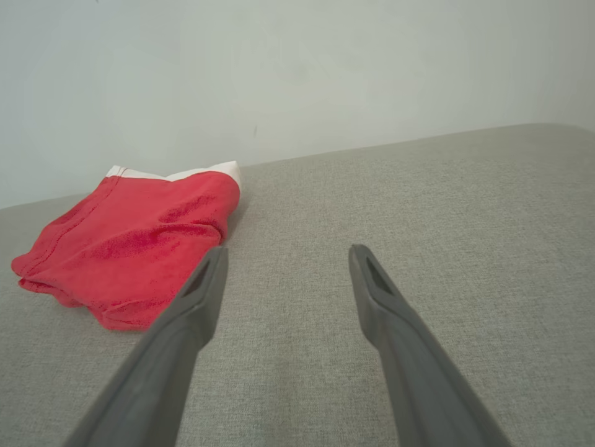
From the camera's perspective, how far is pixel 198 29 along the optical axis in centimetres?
49.8

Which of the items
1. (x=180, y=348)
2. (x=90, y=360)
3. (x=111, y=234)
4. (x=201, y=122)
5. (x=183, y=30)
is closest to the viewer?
(x=180, y=348)

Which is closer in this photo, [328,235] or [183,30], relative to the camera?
[328,235]

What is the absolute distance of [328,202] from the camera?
0.312m

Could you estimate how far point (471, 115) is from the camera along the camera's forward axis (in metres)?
0.538

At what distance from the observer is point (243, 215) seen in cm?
32.1

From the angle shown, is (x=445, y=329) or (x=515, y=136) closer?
(x=445, y=329)

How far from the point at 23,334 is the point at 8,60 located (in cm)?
56.0

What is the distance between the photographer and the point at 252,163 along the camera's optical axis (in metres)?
0.615

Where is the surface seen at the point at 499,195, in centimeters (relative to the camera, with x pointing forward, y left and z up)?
(27.7, -18.5, 2.6)

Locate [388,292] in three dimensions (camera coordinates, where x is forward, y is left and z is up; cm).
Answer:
(8.9, -2.7, -2.0)

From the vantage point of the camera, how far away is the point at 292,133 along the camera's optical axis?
0.579m

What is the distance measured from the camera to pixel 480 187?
290 millimetres

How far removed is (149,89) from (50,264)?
1.377ft

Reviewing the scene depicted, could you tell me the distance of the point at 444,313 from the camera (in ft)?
0.628

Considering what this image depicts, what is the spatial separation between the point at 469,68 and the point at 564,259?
1.345 ft

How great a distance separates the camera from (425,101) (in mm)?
533

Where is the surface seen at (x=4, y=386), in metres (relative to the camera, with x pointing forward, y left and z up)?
(0.207, 0.216, -0.119)

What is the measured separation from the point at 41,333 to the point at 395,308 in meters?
0.292

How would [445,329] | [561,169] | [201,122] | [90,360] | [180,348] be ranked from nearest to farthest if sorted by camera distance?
[180,348], [445,329], [90,360], [561,169], [201,122]

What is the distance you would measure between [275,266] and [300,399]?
10.8 centimetres

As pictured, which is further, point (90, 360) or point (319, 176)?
point (319, 176)

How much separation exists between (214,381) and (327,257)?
0.401ft
